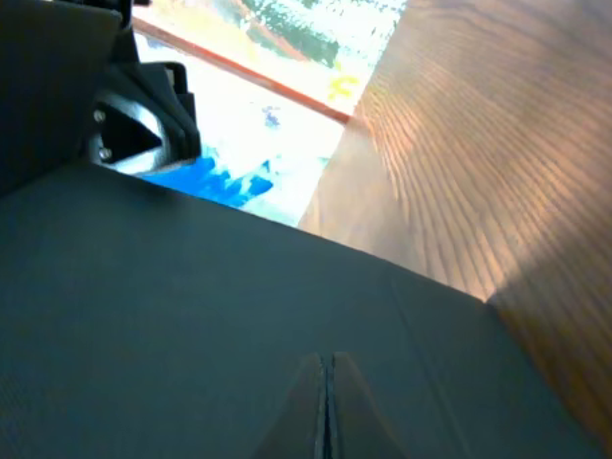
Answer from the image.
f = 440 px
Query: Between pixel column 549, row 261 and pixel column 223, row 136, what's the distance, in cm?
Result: About 83.2 cm.
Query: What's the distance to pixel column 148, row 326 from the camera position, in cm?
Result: About 13.9 cm.
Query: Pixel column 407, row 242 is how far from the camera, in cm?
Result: About 42.7 cm.
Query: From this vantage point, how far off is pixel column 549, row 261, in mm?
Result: About 240 mm.
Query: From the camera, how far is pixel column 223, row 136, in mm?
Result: About 974 mm.
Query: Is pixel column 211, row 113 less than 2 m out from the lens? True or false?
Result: True.
